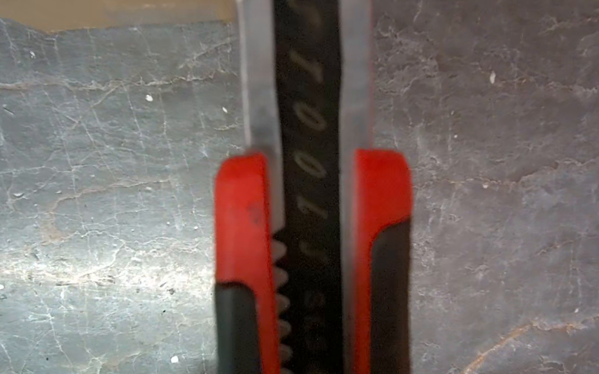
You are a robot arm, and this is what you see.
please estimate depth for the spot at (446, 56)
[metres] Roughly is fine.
0.23 metres
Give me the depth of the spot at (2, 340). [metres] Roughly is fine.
0.21 metres
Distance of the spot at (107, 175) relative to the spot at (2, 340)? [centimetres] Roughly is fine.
11 centimetres
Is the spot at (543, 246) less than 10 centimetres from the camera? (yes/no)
no
